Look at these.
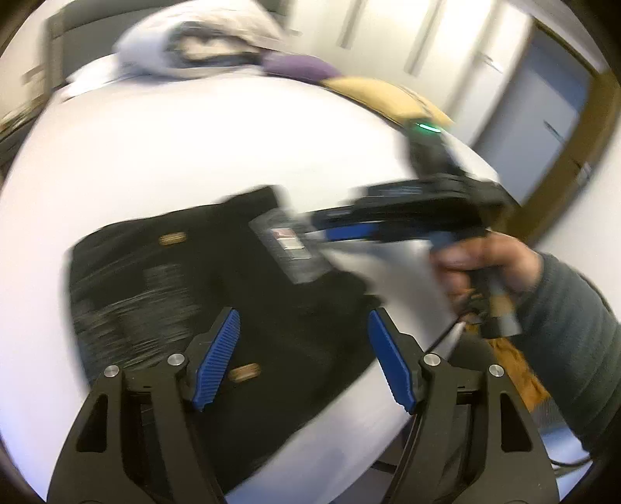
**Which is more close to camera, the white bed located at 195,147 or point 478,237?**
That would be point 478,237.

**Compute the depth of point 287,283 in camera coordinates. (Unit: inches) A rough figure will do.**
9 in from the camera.

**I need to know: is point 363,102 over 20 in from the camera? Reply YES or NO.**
YES.

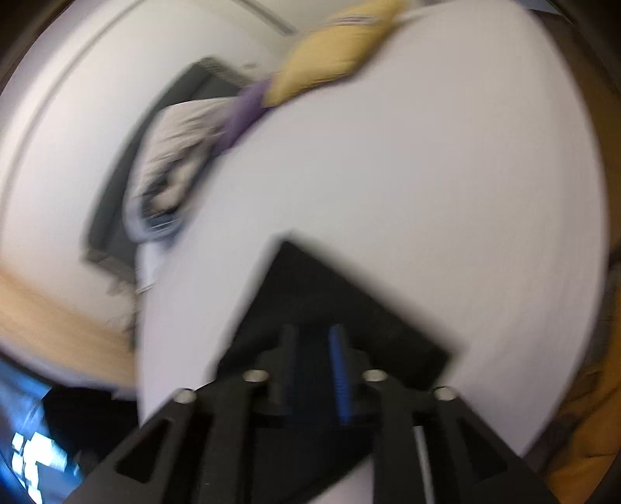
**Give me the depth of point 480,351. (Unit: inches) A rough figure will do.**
Approximately 4 in.

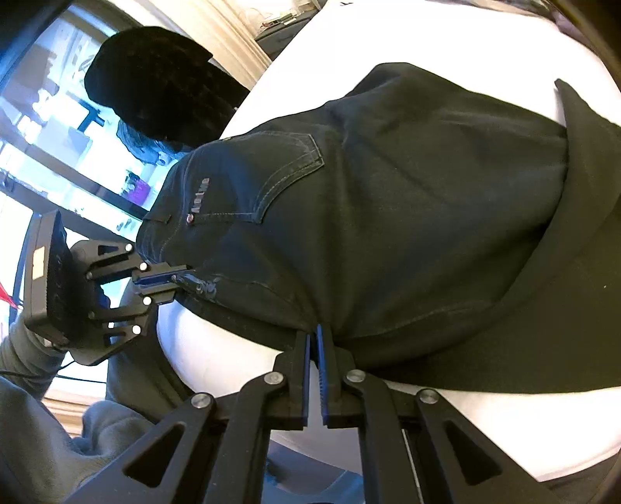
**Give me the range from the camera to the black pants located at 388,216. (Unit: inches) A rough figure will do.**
5 in or so.

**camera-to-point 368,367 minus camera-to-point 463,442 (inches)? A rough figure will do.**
It's 3 in deeper.

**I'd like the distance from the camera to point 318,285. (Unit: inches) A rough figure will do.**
Depth: 5 in.

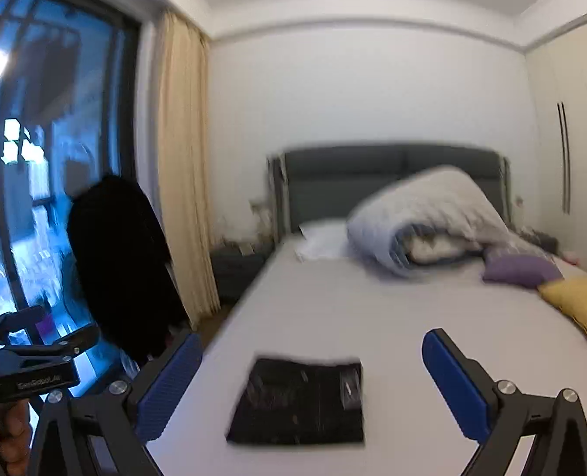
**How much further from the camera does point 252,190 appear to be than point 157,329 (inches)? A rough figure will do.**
Roughly 41 in.

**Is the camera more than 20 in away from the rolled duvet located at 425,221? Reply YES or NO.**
YES.

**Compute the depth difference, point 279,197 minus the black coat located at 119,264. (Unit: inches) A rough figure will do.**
by 44 in

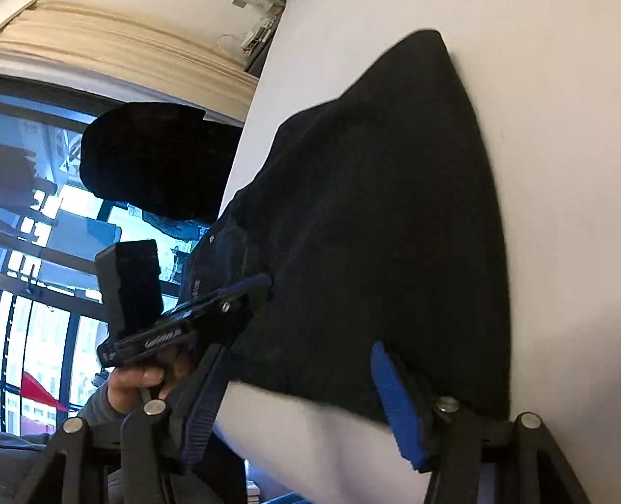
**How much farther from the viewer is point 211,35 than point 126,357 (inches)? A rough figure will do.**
About 59 in.

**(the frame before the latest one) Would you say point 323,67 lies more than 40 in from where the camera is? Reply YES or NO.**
YES.

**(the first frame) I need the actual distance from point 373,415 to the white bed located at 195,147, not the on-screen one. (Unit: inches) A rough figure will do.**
My estimate is 19 in.

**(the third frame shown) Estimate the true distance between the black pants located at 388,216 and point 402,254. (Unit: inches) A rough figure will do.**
It comes to 1 in.

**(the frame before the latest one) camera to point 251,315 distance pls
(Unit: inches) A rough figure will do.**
Around 36 in.

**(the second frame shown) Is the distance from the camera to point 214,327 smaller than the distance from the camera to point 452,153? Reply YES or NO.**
NO.

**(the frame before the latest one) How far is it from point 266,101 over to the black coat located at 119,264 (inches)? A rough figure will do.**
It's about 66 in.

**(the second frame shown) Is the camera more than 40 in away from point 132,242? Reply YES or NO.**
YES.

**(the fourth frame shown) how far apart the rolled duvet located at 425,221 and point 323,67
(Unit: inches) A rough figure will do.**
It comes to 62 in.

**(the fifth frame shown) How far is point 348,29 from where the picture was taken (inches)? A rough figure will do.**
The depth is 12 in.

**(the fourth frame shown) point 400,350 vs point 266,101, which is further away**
Probably point 266,101.

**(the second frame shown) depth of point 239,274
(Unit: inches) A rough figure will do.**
Roughly 13 in.

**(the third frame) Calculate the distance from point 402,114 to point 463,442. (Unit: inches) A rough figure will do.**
Around 8 in, point to point.

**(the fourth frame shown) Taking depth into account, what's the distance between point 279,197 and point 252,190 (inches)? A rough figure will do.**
Around 10 in, point to point.

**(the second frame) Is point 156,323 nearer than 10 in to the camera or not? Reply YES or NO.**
NO.

